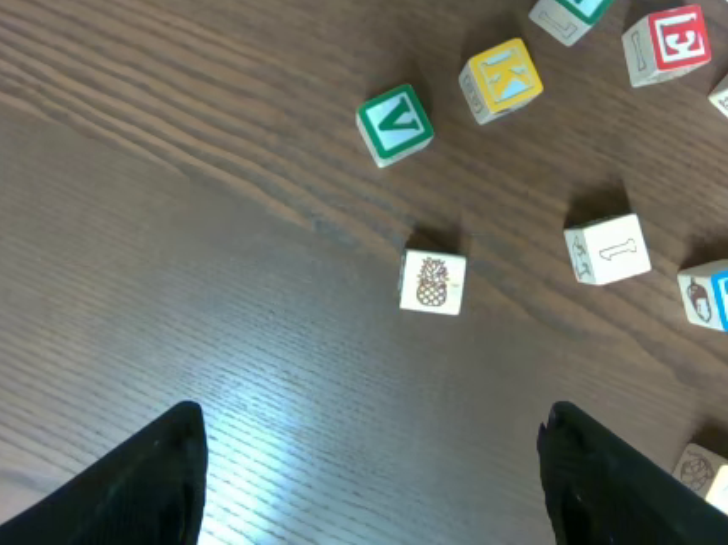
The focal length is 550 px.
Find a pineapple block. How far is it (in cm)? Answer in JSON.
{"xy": [430, 276], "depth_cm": 27.5}
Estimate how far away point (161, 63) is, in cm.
30.3
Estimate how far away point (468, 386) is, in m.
0.307
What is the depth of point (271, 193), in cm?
30.4
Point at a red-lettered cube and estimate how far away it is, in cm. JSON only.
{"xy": [664, 43], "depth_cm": 27.9}
